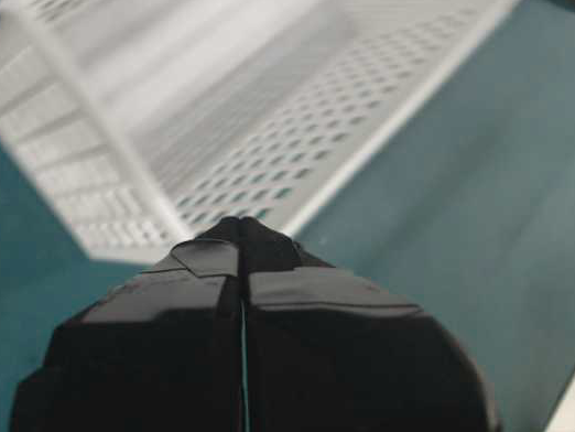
Guess how far the basket located at (245, 64) is from the lens. I need it in centimetres. Roughly is fine. 44
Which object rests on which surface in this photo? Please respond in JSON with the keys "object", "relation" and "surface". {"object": "white perforated basket", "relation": "on", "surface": "teal surface"}
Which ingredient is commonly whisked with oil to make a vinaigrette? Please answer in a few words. Vinegar, typically wine vinegar.
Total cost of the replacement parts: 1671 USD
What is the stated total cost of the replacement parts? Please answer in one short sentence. The stated total cost of the replacement parts is 1671 USD.
Compare the depth of the surface at (94, 163) and the surface at (458, 128). Which is farther? surface at (458, 128)
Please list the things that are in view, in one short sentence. A white perforated plastic basket, a teal surface and the black gripper fingers are in view.
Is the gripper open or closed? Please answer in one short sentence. The gripper appears to be closed or very nearly closed.
Which is further into the scene, the surface at (361, 249) or the surface at (39, 348)? surface at (361, 249)
